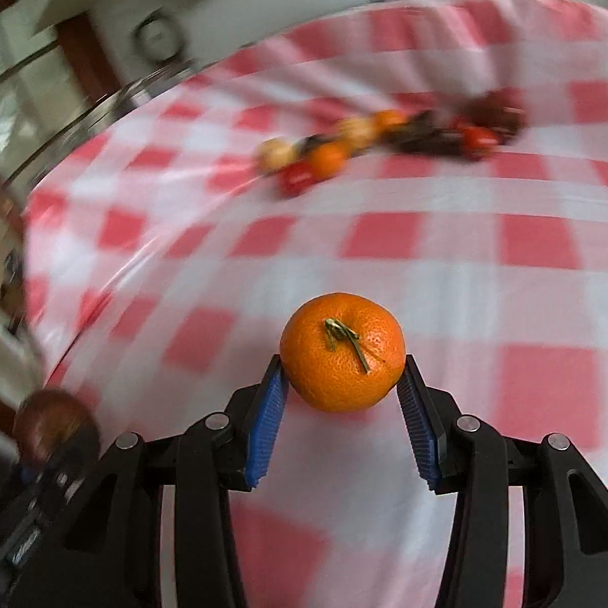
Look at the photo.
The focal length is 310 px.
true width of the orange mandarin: 4.6 centimeters
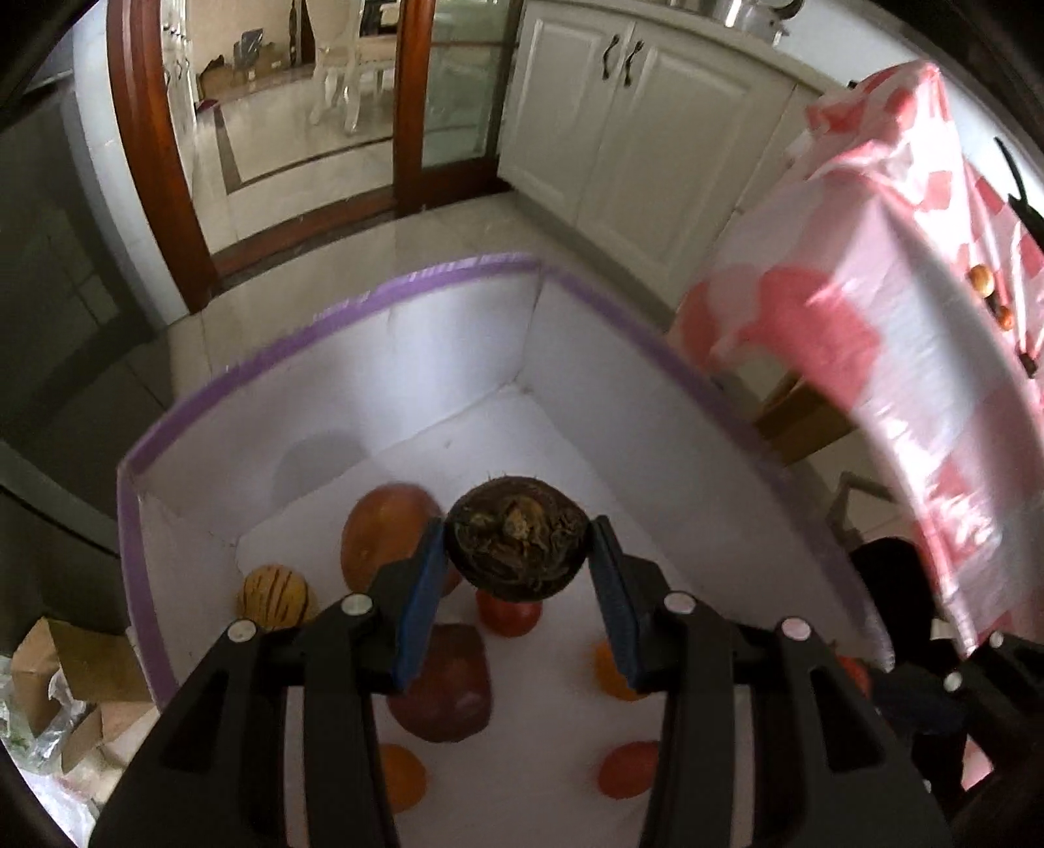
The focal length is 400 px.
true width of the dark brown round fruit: 4.0 centimeters
